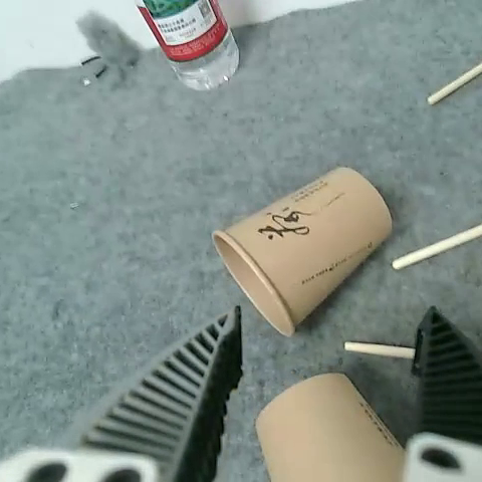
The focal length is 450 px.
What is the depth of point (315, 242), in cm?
24.5
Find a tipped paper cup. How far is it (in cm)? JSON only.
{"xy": [304, 247], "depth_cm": 24.2}
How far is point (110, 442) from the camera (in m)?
0.08
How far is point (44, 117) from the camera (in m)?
0.49
